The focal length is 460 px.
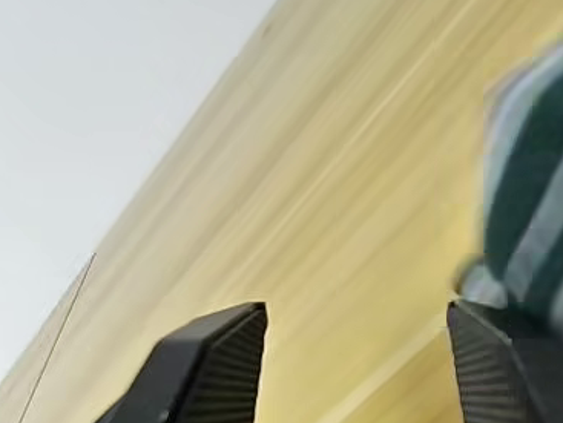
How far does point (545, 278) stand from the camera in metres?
0.078

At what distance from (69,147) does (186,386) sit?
0.532 m

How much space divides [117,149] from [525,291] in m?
0.532

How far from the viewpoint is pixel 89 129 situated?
0.540 meters

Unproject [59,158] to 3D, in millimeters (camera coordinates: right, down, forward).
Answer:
(-237, -54, 548)

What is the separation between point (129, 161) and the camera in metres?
0.564

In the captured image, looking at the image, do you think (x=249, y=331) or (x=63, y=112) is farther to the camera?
(x=63, y=112)

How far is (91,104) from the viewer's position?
52.8cm

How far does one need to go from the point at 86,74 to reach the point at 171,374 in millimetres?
505

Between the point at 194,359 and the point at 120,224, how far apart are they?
54.0cm

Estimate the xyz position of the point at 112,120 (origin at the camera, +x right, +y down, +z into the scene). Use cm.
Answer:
(-17.8, -9.5, 54.0)

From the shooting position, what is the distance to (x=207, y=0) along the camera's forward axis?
0.500 m

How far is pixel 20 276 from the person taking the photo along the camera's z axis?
1.939 ft

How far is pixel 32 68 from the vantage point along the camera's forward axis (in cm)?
50.6

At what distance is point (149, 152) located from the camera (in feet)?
1.848

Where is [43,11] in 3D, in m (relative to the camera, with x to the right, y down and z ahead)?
(-0.217, -0.183, 0.486)

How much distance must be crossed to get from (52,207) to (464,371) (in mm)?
569

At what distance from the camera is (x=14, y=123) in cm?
52.7

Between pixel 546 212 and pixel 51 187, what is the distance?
565 millimetres
